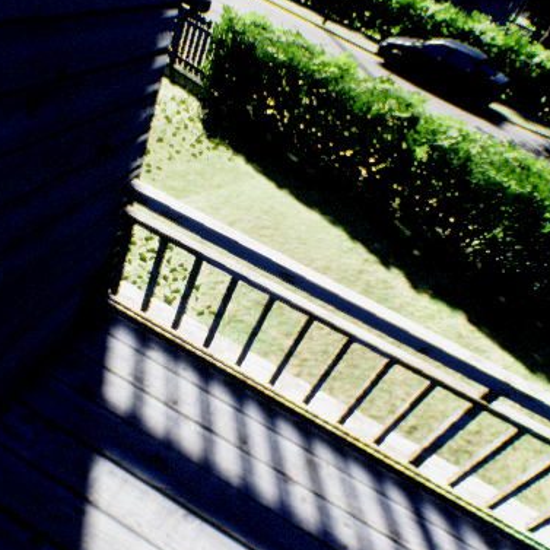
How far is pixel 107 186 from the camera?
8.19 feet

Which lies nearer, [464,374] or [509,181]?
[464,374]

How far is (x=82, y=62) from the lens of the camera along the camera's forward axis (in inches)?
69.4

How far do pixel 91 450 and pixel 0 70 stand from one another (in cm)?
205

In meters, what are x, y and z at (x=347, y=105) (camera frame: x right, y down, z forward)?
(1.15, -2.80, 7.85)

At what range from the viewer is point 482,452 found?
3063 millimetres

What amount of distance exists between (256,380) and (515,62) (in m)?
22.7

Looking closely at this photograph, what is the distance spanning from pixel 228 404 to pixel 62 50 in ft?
7.76

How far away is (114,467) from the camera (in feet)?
8.40

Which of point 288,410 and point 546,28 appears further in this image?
point 546,28

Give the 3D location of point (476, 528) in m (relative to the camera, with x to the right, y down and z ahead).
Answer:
(1.26, 1.63, 3.26)

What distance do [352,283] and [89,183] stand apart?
15.7ft

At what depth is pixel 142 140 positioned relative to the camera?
2645 mm

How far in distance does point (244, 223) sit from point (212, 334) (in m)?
3.70

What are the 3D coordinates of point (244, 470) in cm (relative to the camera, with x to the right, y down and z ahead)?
(-21, 119, 288)

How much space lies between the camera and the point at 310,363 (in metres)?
5.13

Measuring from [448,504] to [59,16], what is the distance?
3.52m

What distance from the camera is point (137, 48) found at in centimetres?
211

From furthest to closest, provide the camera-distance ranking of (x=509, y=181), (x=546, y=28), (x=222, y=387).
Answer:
(x=546, y=28), (x=509, y=181), (x=222, y=387)

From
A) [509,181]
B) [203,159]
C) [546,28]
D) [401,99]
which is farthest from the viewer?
[546,28]

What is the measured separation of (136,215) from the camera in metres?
2.90

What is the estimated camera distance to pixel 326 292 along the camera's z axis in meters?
2.73

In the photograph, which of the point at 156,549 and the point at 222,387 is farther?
the point at 222,387
